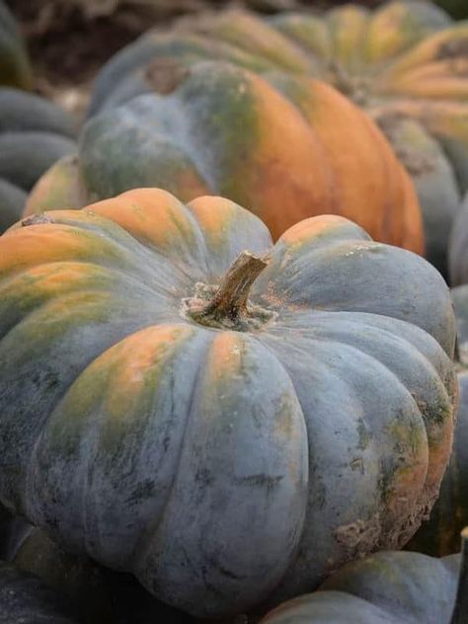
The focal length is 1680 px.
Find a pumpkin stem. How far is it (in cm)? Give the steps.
Location: (230, 294)
Edges: (205, 324), (259, 257)
Apparent size = √((259 − 205)² + (324 − 257)²) = 86 px
Real size ≈ 5.6 cm
Depth = focal length × real size ÷ apparent size = 1680 × 5.6 ÷ 86 = 109.4 cm
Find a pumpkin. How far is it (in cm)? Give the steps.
Location: (242, 151)
Edges: (82, 133), (402, 169)
Apparent size = √((402 − 82)² + (169 − 133)²) = 322 px
Real size ≈ 26.7 cm
Depth = focal length × real size ÷ apparent size = 1680 × 26.7 ÷ 322 = 139.3 cm
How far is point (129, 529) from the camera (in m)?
1.03
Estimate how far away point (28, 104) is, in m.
1.84
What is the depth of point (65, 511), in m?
1.04
